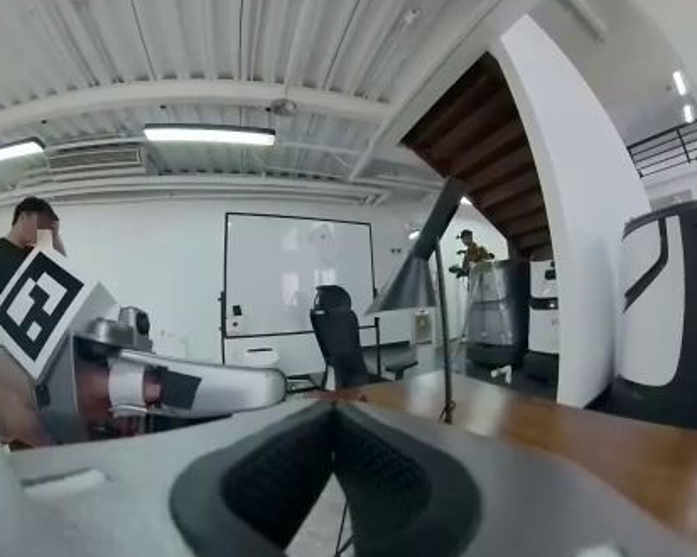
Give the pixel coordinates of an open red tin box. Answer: I can't tell, because I don't see any open red tin box.
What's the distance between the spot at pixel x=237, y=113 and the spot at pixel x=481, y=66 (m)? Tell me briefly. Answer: Looks like 2.26 m.
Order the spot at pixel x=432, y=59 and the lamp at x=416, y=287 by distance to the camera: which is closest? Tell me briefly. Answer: Should be the lamp at x=416, y=287.
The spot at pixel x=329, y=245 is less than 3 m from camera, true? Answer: Yes
